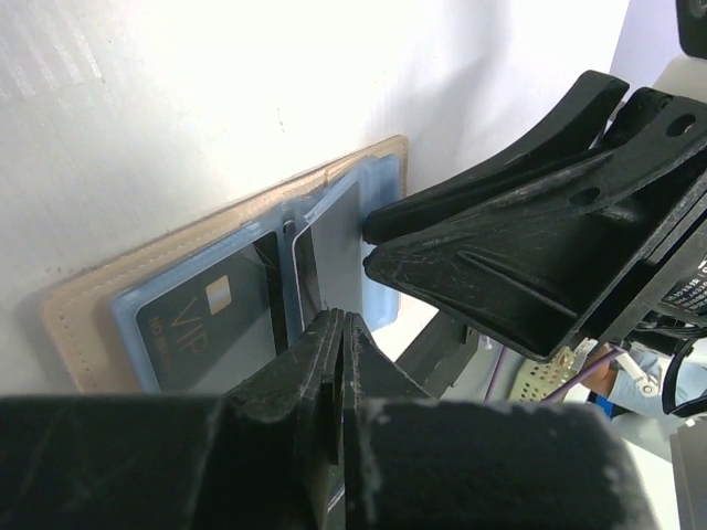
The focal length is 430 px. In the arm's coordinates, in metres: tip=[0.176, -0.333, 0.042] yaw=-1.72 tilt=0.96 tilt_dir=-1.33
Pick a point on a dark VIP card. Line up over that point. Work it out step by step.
Dark VIP card: at (192, 325)
Where the gripper would land: (289, 288)
Gap right in the image ≈ -0.041 m
Gap up in the image ≈ 0.009 m, ignoring height (the point only appears below the landing spot because of the viewpoint)
Image right, in the arm's axes = (cos(yaw), sin(yaw)) = (cos(-1.72), sin(-1.72)) = (-0.149, -0.989)
Image up, in the arm's axes = (-sin(yaw), cos(yaw)) = (0.989, -0.149)
Move = gap right × image right + gap up × image up = -0.041 × (-0.149, -0.989) + 0.009 × (0.989, -0.149) = (0.015, 0.039) m
Target = tip + move = (0.176, -0.333) + (0.015, 0.039) = (0.191, -0.294) m
Distance to move = √(0.015² + 0.039²) = 0.042 m
Lined up already (within 0.02 m)? 0.042 ≥ 0.02, so no
